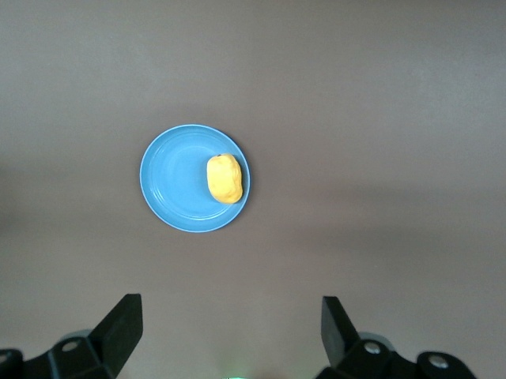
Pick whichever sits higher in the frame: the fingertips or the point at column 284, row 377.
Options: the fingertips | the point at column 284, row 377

the fingertips

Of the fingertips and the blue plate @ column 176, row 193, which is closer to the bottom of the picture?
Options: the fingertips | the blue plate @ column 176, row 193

the fingertips

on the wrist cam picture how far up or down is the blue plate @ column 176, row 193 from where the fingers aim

0.006m up

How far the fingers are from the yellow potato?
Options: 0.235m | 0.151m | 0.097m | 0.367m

0.367m

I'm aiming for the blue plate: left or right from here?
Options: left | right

left

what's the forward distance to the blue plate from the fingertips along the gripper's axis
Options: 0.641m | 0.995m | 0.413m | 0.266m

0.413m

